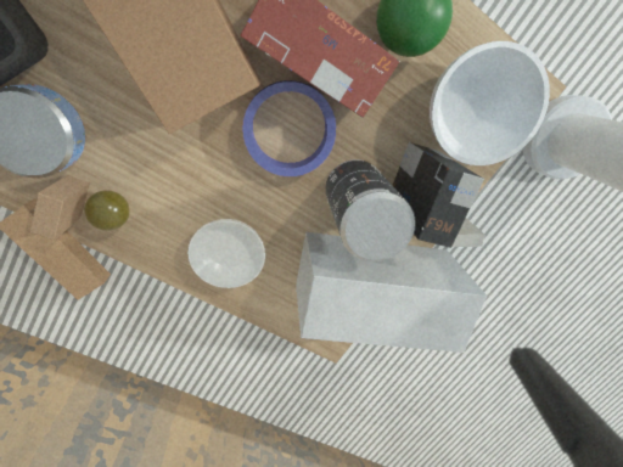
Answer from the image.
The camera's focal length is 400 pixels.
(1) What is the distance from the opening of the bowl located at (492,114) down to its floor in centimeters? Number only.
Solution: 5.4
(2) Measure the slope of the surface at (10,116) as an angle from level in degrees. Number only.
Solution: 0
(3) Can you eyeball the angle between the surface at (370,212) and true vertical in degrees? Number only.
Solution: 90
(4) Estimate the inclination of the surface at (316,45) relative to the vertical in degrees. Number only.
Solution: 90
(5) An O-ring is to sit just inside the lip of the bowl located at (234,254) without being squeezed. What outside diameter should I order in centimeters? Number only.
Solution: 8.1
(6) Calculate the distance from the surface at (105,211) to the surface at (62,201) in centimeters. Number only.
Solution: 3.8
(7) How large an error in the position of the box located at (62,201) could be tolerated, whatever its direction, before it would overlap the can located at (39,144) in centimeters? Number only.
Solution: 0.8
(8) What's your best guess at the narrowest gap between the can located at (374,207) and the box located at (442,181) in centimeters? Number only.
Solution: 0.9
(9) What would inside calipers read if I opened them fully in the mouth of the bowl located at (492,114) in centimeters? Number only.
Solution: 10.2
